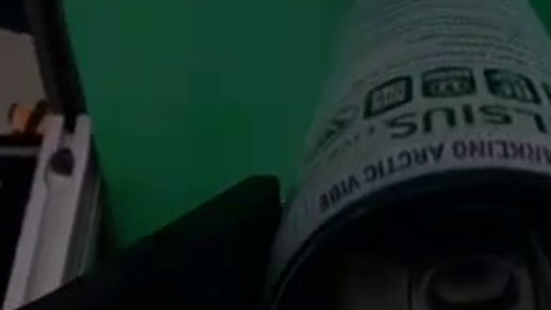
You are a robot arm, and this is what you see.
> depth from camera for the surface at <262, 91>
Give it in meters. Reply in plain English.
Along the camera's viewing axis, the surface at <262, 91> is 0.249 meters out.
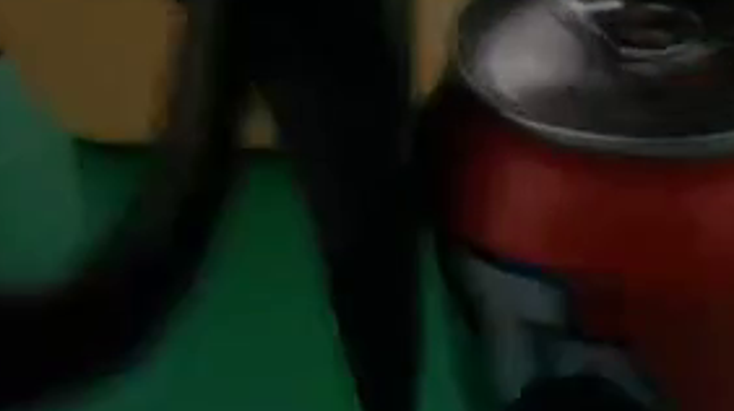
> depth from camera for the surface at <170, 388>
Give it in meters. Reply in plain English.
Along the camera's viewing axis, the surface at <170, 388> is 0.241 meters out.
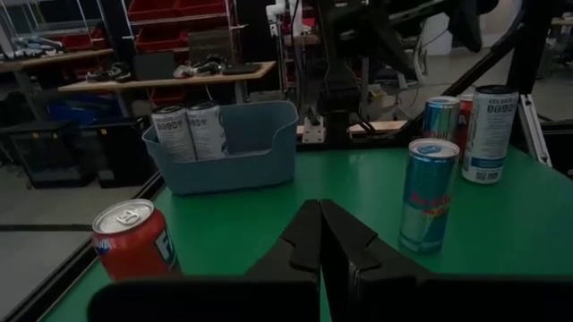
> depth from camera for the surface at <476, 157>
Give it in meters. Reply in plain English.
Along the camera's viewing axis, the surface at <476, 157> is 0.470 meters out.
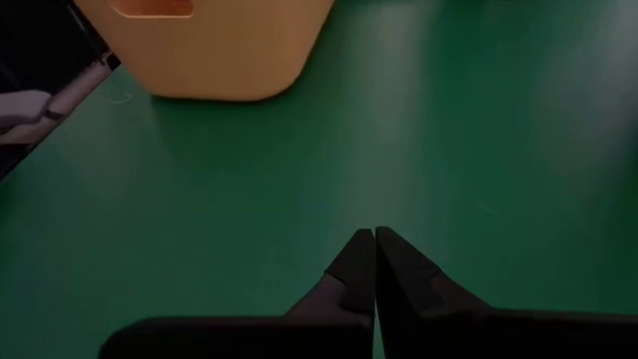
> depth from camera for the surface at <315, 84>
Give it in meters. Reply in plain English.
Along the camera's viewing axis, the surface at <315, 84> is 0.312 meters out.
